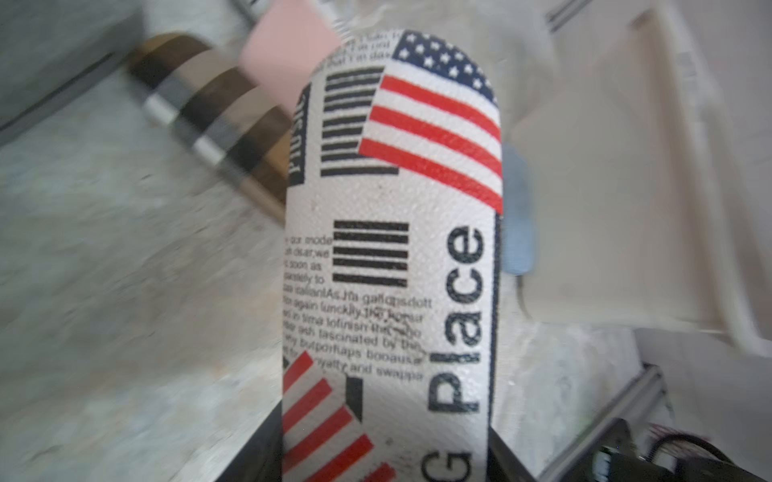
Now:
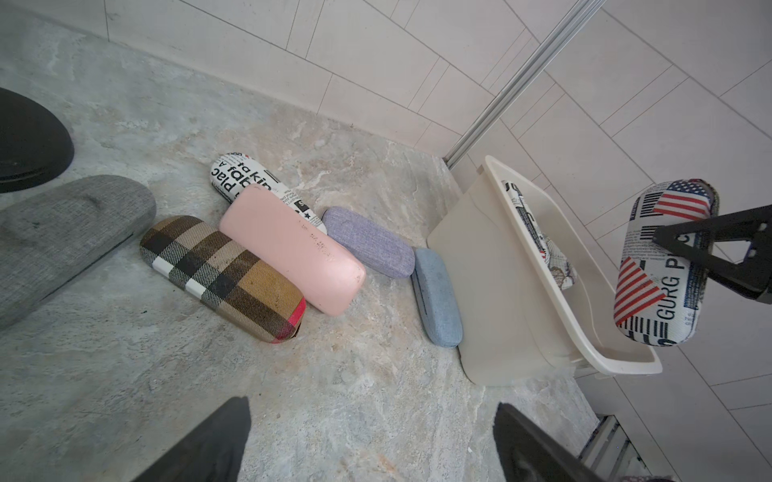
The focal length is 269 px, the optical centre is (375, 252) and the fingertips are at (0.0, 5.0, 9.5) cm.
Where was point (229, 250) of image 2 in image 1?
[254, 102]
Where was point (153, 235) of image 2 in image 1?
[143, 58]
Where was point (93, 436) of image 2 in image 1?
[98, 323]
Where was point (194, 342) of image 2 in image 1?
[214, 226]
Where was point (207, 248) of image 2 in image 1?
[222, 93]
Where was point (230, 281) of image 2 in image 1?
[258, 149]
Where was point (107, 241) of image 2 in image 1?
[72, 56]
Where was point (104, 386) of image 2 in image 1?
[105, 266]
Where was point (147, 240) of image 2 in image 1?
[135, 65]
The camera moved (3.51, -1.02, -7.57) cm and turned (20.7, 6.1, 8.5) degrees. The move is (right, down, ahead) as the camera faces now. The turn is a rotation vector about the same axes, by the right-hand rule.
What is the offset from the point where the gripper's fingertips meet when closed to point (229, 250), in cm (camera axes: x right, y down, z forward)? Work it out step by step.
Same point in image 1: (254, 102)
Lens distortion: small, but non-square pixels can throw off triangulation
Estimated depth: about 26.5 cm
Right of the camera = (x - centre x) * depth / focal length = (229 - 375) * 26.5 / 269 = -14.4 cm
Down from the camera = (y - centre y) * depth / focal length = (250 - 252) * 26.5 / 269 = -0.2 cm
Offset = (right, down, depth) - fingertips = (-14.4, -0.2, 26.5) - (0.0, 5.0, 9.5) = (-14.4, -5.2, 17.0) cm
Between the fingers? no
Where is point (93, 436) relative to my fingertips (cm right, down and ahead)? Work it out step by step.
Same point in image 1: (98, 323)
Lens distortion: small
Corrected for the turn = (98, 323) rotated by (-20.7, -6.1, -8.5) degrees = (-24, 531)
Disparity in x = -24 - 93 = -117 px
Pixels from centre = -24 - 375 = -399 px
Depth = (focal length * move right - pixels from centre * move ahead) / disparity = (269 * 3.51 - (-399) * (-7.57)) / (-117) = (944.19 - 3020.43) / (-117) = -2076.24 / (-117) = 17.7 cm
Right of the camera: about -18.7 cm
Down from the camera: about 11.3 cm
Offset = (right, down, depth) - fingertips = (-18.7, 11.3, 17.7) - (0.0, 5.0, 9.5) = (-18.7, 6.3, 8.2) cm
Between the fingers? no
